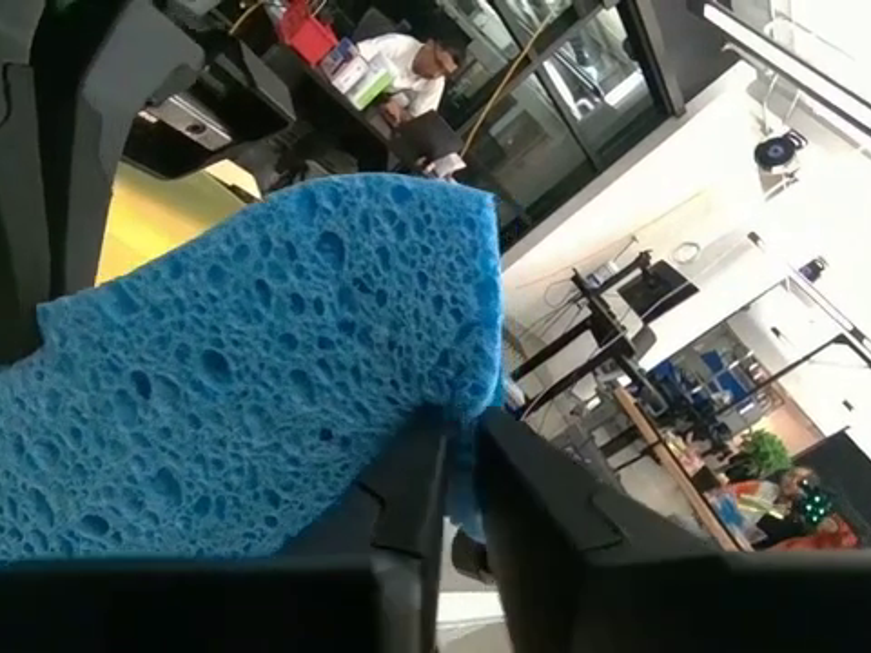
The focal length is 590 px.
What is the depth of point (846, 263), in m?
3.708
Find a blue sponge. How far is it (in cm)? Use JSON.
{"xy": [227, 374], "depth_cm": 10.4}
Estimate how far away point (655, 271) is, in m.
3.573
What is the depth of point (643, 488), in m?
3.053
